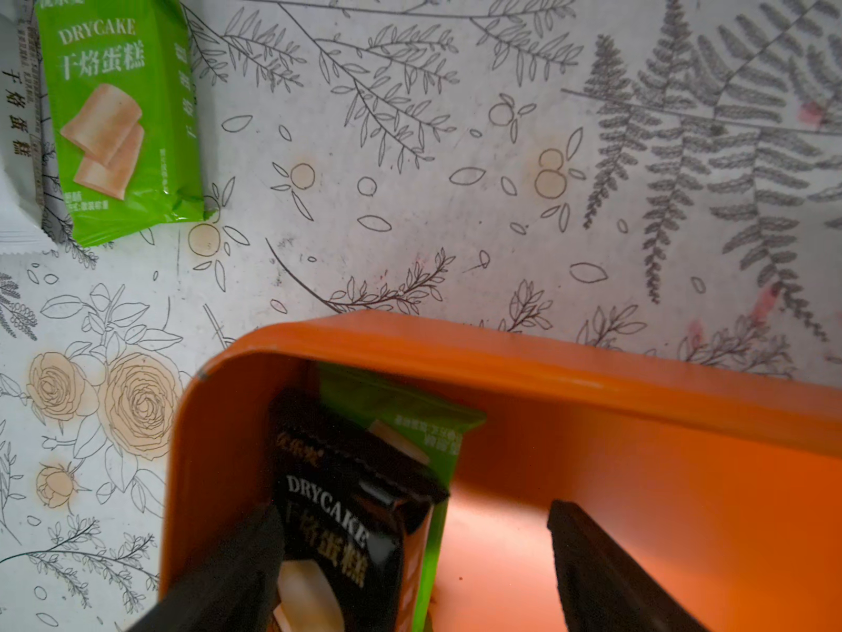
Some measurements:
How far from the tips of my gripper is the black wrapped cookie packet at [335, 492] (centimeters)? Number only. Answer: 2.2
